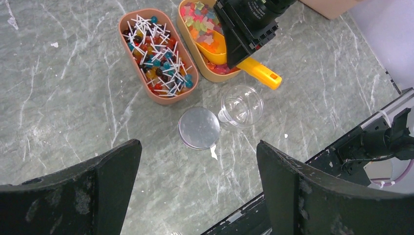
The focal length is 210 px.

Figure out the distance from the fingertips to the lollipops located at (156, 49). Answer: 32.9cm
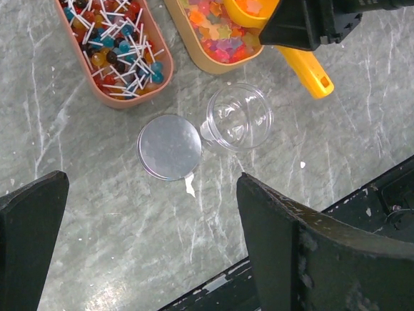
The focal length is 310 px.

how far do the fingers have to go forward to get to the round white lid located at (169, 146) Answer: 16.6cm
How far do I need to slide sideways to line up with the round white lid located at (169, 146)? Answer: 1.2cm to the right
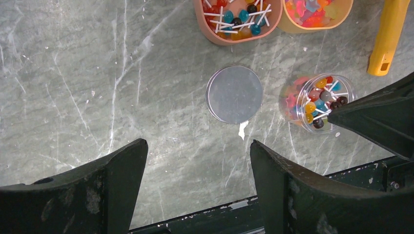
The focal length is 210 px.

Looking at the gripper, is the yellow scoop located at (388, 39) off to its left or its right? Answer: Right
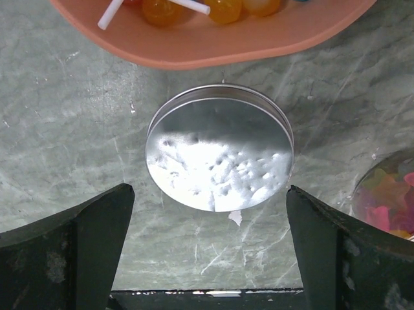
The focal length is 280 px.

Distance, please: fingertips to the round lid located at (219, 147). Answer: 2.3cm
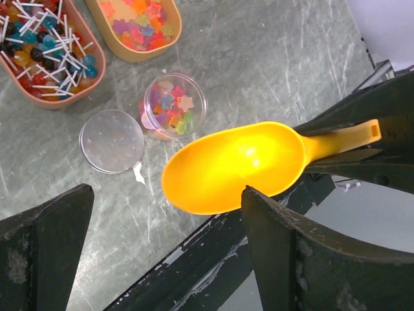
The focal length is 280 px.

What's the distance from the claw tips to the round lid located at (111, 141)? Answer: 22.9cm
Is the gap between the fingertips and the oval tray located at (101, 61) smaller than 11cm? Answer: Nope
